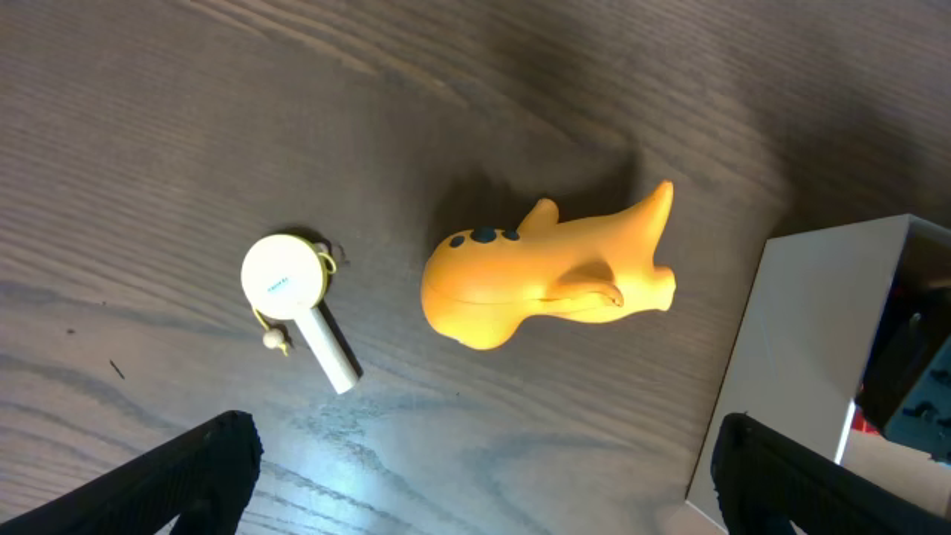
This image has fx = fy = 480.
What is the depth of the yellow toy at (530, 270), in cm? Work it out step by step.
Real size ≈ 13.1 cm
Edges: (423, 294), (658, 243)
Size in pixels = sqrt((658 - 423)^2 + (294 - 243)^2) = 240 px
Distance = focal length * real size / size in pixels = 480 * 13.1 / 240 = 26.2 cm
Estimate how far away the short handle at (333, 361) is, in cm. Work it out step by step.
Real size ≈ 5.1 cm
Edges: (306, 314), (349, 388)
Size in pixels = sqrt((349 - 306)^2 + (388 - 314)^2) = 86 px
Distance = focal length * real size / size in pixels = 480 * 5.1 / 86 = 28.5 cm
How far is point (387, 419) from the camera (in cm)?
29.8
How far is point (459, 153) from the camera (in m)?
0.313
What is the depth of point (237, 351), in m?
0.291
